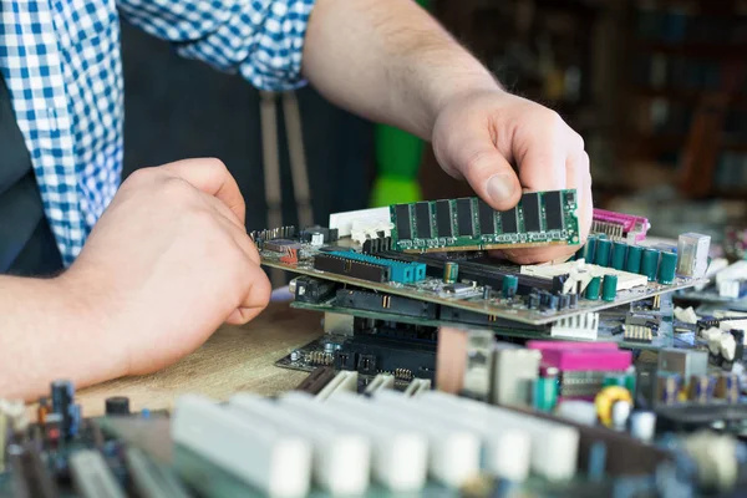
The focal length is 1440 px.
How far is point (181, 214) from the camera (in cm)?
75.8
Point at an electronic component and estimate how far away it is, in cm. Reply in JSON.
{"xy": [486, 223], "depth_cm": 81.3}
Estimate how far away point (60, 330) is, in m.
0.71
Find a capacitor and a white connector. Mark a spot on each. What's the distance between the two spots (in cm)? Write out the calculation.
Capacitor: at (545, 389), depth ≈ 63.1 cm
White connector: at (325, 440), depth ≈ 56.2 cm
Difference in the image plane ≈ 9.5 cm
Depth difference = 63.1 - 56.2 = 6.9 cm
Distance = sqrt(difference in the image plane^2 + depth difference^2) = sqrt(9.5^2 + 6.9^2) = 11.7 cm
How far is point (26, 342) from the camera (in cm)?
70.3
